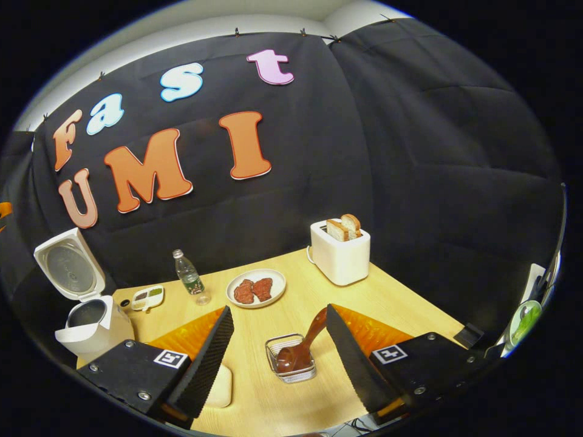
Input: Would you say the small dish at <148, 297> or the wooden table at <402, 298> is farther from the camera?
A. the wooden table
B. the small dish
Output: B.
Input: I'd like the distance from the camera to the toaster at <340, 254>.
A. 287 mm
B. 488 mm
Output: B.
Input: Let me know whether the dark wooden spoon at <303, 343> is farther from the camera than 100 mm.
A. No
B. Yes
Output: B.
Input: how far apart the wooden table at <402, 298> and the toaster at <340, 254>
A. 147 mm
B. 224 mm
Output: B.
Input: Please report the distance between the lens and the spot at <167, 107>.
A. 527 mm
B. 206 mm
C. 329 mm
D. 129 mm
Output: A.
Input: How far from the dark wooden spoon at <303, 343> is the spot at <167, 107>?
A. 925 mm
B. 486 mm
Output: A.
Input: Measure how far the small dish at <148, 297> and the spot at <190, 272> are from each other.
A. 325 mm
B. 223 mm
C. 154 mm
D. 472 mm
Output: A.
